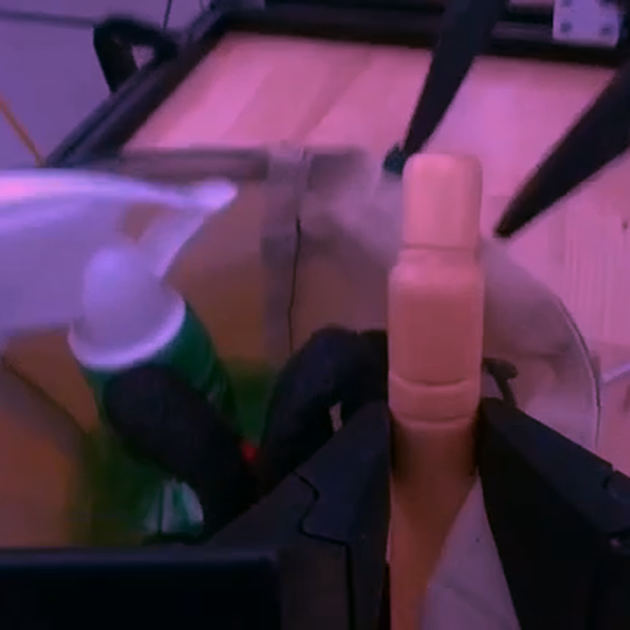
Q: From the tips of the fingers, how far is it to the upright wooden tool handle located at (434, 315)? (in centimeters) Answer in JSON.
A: {"result_cm": 2.6}
